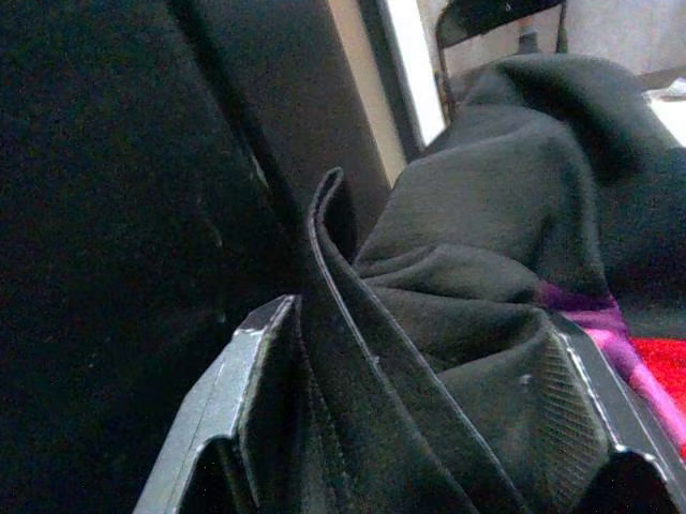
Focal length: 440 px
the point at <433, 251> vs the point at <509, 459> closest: The point at <509, 459>
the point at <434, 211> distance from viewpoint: 10.9cm
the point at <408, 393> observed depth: 8.3cm
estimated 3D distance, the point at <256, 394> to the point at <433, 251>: 5.2cm
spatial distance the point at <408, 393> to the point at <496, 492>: 2.2cm
